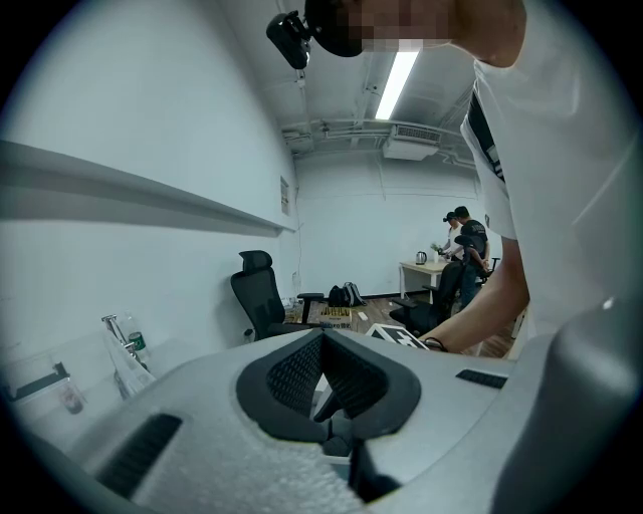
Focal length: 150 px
[INFO] 3D dist pixel (x=331, y=271) to pixel (x=254, y=186): 1.83 meters
[INFO] 3D dist pixel (x=415, y=196) to pixel (x=322, y=280): 2.29 meters
[INFO] 3D dist pixel (x=389, y=285) to pixel (x=363, y=284): 0.49 meters
[INFO] pixel (x=254, y=186) distance from viewpoint: 1.21 meters
[INFO] pixel (x=415, y=196) depth (from camera): 2.37 meters
[INFO] distance camera to pixel (x=331, y=271): 2.62 meters
[INFO] sensor-to-pixel (x=389, y=285) distance: 2.59 meters
[INFO] pixel (x=292, y=154) camera depth: 2.34 meters
